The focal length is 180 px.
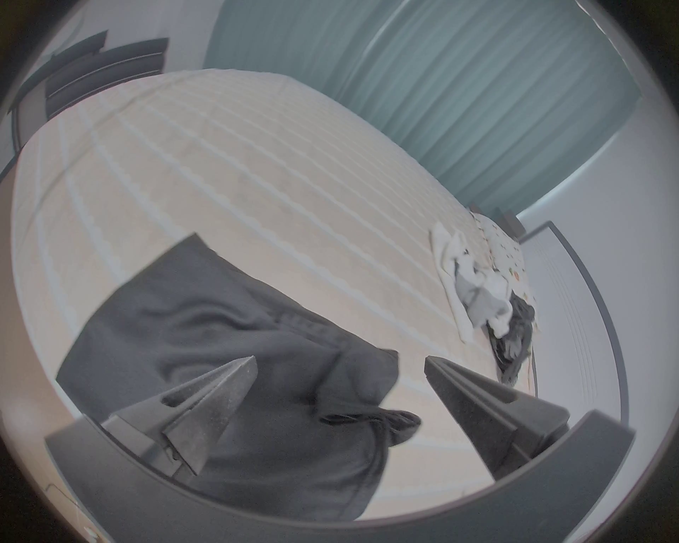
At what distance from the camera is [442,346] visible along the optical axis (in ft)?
0.964

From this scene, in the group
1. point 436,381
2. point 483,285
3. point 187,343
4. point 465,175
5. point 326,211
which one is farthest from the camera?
point 465,175

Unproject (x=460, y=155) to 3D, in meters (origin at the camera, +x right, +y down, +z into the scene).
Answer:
(0.907, -0.863, 1.054)

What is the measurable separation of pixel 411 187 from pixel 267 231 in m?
0.573

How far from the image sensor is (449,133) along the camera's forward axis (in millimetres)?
979

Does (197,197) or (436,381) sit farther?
(197,197)

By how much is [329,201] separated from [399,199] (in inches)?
10.63

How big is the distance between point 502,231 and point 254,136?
1403 mm

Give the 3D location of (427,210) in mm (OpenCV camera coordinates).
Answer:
(303, -206, 564)

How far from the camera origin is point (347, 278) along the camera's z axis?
0.846 feet

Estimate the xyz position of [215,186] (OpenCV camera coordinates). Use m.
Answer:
(-0.177, -0.124, 0.218)

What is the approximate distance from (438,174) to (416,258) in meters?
1.284

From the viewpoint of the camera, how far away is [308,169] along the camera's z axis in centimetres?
34.2

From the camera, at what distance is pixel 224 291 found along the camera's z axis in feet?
0.513

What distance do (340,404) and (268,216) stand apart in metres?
0.247

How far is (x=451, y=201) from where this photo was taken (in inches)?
34.75

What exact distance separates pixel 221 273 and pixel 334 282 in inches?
5.42

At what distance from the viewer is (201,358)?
0.405ft

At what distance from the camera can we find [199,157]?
0.735ft

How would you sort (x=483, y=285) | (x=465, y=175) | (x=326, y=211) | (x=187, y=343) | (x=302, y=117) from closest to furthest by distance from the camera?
1. (x=187, y=343)
2. (x=326, y=211)
3. (x=483, y=285)
4. (x=302, y=117)
5. (x=465, y=175)

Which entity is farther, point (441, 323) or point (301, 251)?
point (441, 323)

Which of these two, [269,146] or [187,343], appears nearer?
[187,343]

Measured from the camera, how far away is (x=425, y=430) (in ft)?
0.650
